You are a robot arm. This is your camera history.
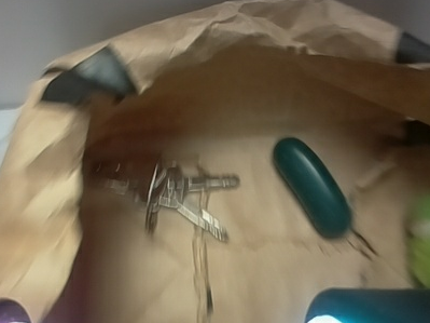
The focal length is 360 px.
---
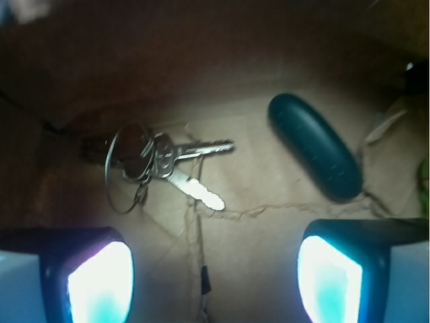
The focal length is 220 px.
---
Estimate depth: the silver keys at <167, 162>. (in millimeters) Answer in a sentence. In this image, the depth of the silver keys at <167, 162> is roughly 141 mm.
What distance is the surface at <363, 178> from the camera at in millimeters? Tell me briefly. The surface at <363, 178> sits 121 mm from the camera.
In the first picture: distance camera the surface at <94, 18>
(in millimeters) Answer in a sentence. Looking through the camera, the surface at <94, 18> is about 195 mm away.
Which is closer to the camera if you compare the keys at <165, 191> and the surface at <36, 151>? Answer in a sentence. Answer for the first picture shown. In the comparison between the keys at <165, 191> and the surface at <36, 151>, the closer to the camera is the surface at <36, 151>.
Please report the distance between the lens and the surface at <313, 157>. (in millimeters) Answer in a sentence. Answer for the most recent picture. The camera sees the surface at <313, 157> at a depth of 124 mm.
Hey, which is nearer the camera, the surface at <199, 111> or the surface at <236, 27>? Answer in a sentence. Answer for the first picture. In the depth comparison of the surface at <199, 111> and the surface at <236, 27>, the closer one is the surface at <236, 27>.
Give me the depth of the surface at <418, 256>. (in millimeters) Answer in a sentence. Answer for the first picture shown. Relative to the camera, the surface at <418, 256> sits at a depth of 222 mm.
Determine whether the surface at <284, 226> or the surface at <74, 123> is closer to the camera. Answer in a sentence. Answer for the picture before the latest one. From the camera's viewpoint, the closer of the surface at <284, 226> and the surface at <74, 123> is the surface at <74, 123>.
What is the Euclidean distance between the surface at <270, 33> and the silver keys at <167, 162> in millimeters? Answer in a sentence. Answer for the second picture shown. The distance separating the surface at <270, 33> and the silver keys at <167, 162> is roughly 95 mm.
